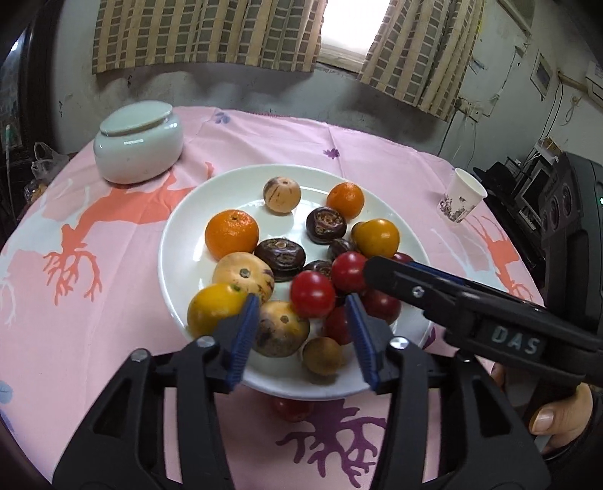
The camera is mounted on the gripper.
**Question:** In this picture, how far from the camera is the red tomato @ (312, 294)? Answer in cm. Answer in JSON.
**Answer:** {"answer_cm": 14.4}

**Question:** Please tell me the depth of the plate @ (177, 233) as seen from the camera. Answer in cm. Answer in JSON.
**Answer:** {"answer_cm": 17.7}

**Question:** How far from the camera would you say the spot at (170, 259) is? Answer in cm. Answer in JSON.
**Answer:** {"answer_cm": 15.7}

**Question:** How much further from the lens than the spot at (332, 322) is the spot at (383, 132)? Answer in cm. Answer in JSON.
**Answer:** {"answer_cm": 78.5}

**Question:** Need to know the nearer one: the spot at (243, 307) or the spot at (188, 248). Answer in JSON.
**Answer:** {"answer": "spot at (243, 307)"}

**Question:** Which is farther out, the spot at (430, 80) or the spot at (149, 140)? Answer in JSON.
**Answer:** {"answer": "spot at (430, 80)"}

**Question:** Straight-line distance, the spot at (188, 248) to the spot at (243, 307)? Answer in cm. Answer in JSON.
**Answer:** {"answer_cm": 10.9}

